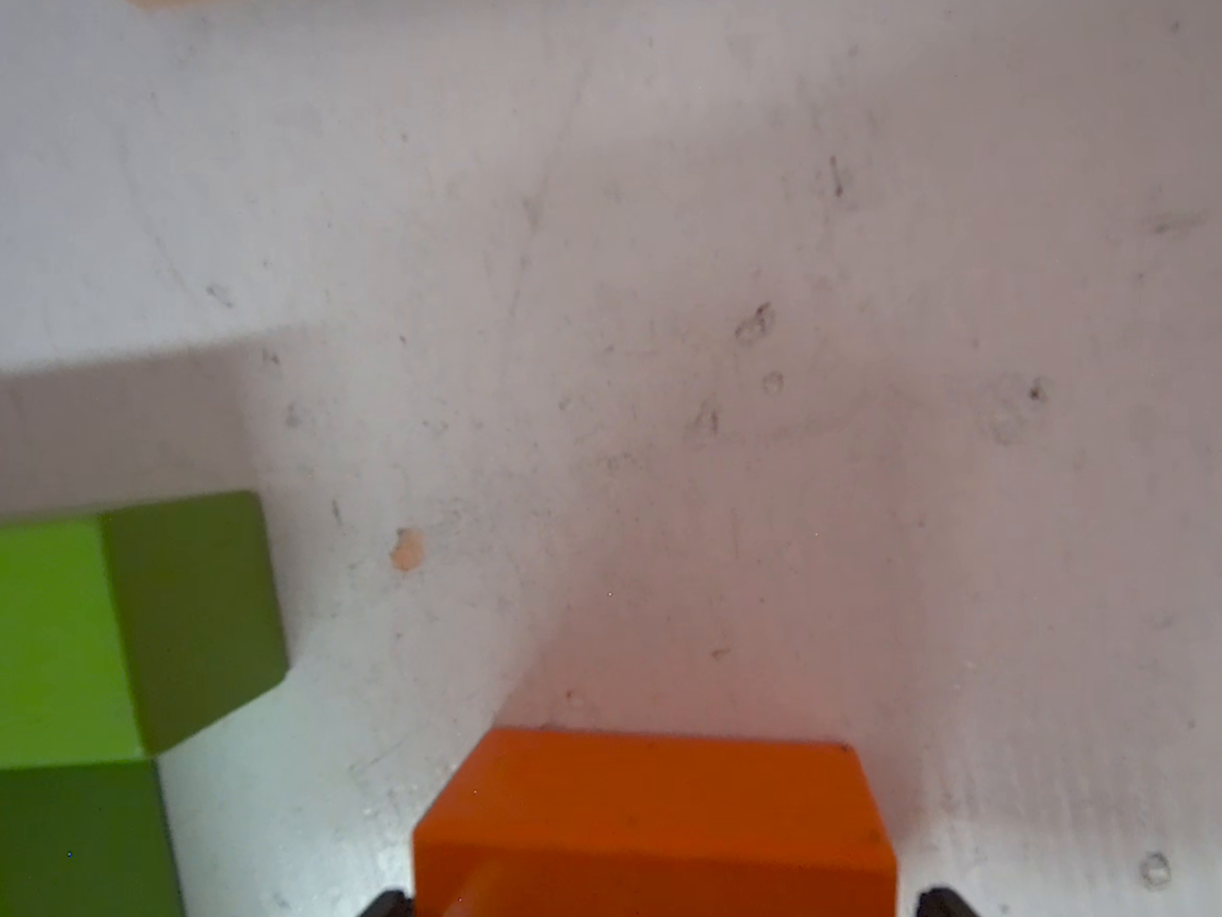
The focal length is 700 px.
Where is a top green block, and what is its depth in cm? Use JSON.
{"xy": [53, 642], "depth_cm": 8.6}
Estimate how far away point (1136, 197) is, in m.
0.096
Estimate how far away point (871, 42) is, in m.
0.095
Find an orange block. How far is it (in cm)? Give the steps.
Position in the image: (655, 888)
Opposite edges: (416, 893), (895, 914)
Span in the image = sqrt((895 - 416)**2 + (914 - 893)**2) = 479 px
Real span ~ 5.8 cm
Depth = focal length * real span / span in the image = 700 * 5.8 / 479 = 8.5 cm
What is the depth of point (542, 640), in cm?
11.2
